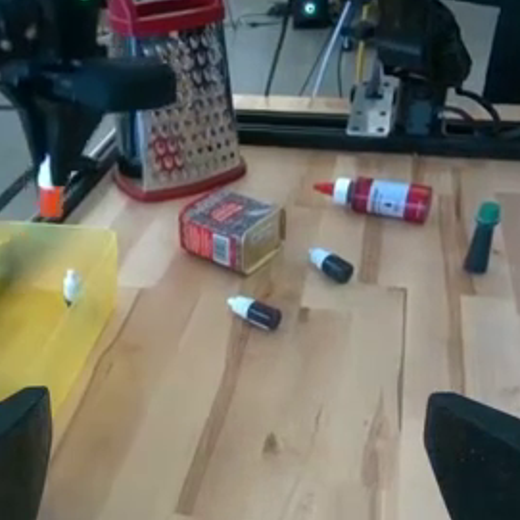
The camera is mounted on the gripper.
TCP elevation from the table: 23 cm
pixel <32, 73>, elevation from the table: 18 cm
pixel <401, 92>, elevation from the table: 4 cm
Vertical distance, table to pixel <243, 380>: 0 cm
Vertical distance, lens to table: 32 cm
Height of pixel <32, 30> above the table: 20 cm
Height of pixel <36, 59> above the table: 19 cm
